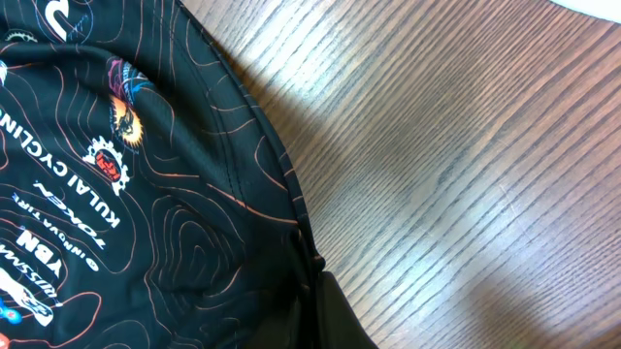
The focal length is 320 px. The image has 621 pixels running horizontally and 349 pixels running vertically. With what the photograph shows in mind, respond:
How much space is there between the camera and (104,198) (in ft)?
0.777

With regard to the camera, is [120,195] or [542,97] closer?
[542,97]

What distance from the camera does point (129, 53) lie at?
21.3 cm

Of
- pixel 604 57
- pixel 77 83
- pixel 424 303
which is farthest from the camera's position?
pixel 424 303

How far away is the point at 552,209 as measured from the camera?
221 millimetres

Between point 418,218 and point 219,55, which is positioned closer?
point 219,55

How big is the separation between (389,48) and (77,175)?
0.243m

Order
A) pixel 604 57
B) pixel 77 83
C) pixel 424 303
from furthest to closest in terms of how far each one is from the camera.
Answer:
pixel 424 303 → pixel 77 83 → pixel 604 57

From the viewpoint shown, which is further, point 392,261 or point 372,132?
point 392,261

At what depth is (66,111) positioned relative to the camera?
0.724ft

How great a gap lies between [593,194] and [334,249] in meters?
0.185

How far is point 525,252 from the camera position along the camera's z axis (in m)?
0.232

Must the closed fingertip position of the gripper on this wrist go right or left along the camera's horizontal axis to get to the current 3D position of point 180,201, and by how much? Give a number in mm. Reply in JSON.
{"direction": "left", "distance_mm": 92}

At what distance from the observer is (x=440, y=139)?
0.717ft

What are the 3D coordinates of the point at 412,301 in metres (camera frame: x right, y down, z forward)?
(0.085, 0.104, 0.255)

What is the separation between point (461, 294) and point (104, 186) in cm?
28.7

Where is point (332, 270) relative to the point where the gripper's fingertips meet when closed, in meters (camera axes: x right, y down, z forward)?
(0.020, 0.045, 0.161)

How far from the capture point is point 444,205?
0.230 metres

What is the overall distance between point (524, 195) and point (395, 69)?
12.8cm

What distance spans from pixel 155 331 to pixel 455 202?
0.860 ft

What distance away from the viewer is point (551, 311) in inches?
9.50

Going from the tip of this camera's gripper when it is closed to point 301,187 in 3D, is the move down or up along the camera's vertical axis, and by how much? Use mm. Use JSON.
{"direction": "up", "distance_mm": 24}

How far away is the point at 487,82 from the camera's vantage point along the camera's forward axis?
205 mm

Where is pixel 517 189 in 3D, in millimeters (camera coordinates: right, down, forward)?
(148, 11, 221)

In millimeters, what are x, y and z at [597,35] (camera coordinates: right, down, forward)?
(177, -84, 191)

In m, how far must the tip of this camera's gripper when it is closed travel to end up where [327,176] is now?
0.146

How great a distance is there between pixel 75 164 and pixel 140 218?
61 millimetres
